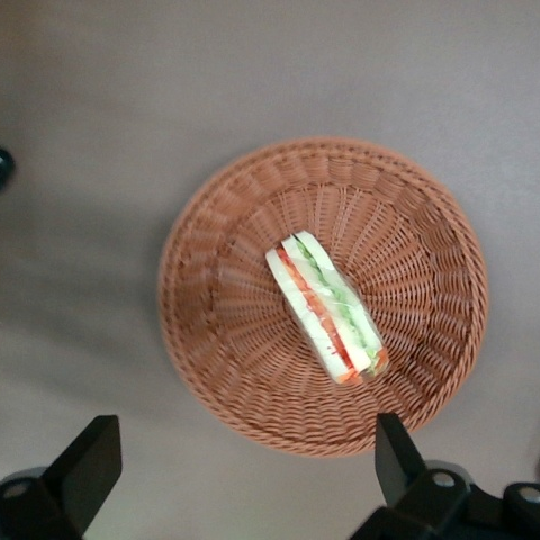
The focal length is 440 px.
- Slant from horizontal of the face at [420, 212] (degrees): 61
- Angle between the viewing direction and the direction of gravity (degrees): 14
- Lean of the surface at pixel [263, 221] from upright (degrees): 87
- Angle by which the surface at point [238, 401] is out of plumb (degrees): 26
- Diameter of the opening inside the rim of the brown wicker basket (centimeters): 27.5
